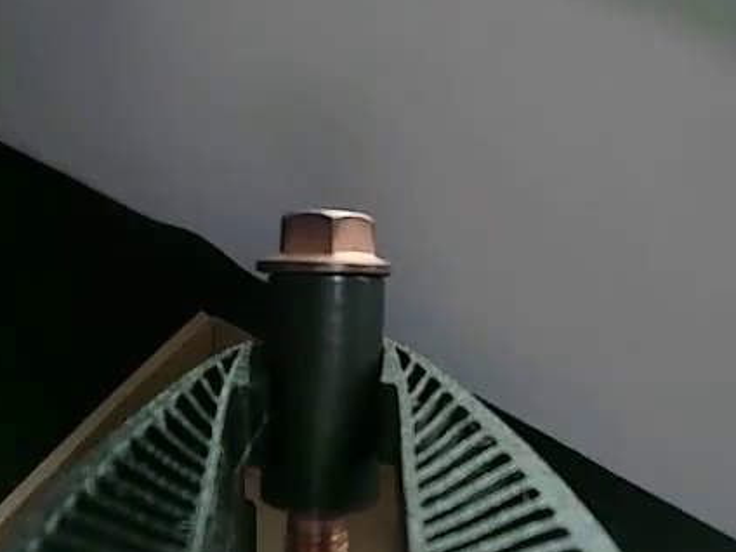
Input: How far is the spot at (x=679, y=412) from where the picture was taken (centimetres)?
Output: ~38.5 cm.
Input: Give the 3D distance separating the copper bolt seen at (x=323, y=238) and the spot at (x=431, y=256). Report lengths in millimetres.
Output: ~279 mm.
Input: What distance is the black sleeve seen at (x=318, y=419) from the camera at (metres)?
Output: ~0.127 m.
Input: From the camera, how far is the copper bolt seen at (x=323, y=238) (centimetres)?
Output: ~12.9 cm.
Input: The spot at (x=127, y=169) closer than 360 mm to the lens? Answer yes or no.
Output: No.
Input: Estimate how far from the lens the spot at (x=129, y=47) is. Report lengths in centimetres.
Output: ~42.6 cm.
